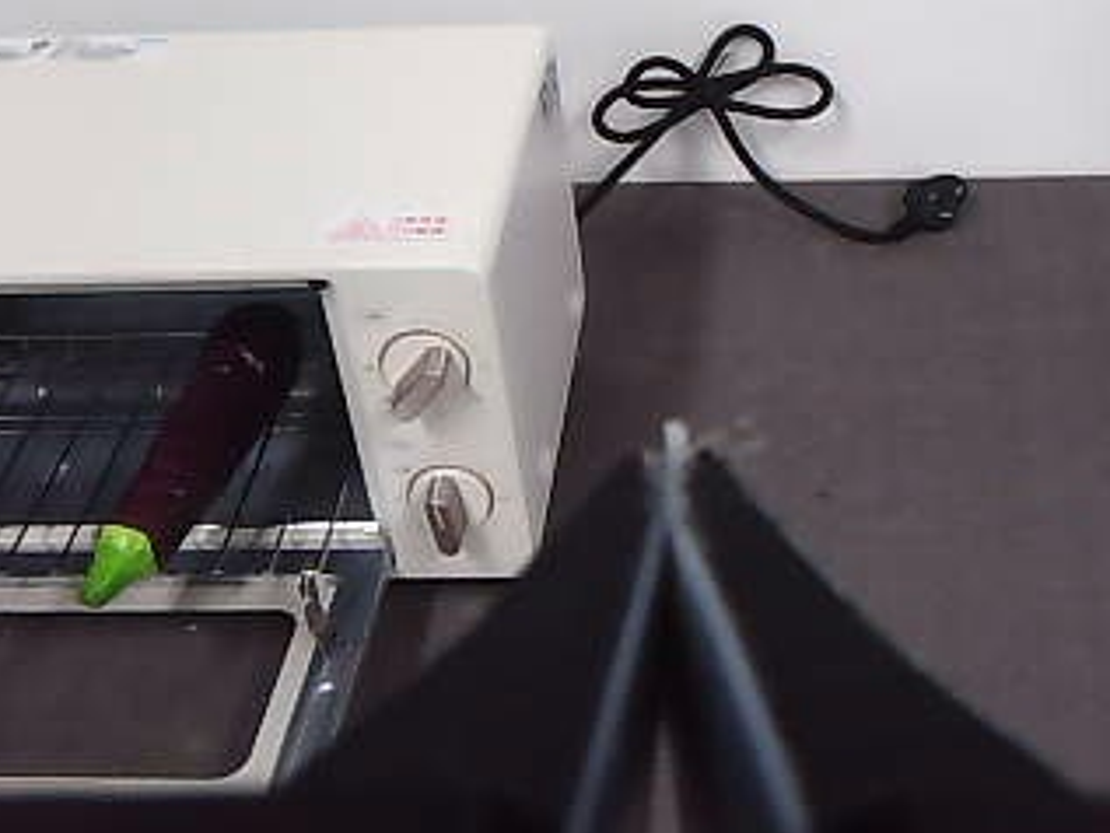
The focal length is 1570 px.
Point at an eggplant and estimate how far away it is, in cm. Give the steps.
Pixel: (236, 390)
Endpoints: (125, 585), (278, 310)
Size in the image = √((278 − 125)² + (585 − 310)²) = 315 px
Physical size ≈ 13.9 cm
Distance from the camera = focal length × physical size / size in the image = 1570 × 13.9 / 315 = 69.3 cm
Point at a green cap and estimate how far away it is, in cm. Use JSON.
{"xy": [127, 554], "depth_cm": 64.3}
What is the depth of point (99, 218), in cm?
66.3
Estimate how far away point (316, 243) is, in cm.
63.9
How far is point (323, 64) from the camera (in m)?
0.76
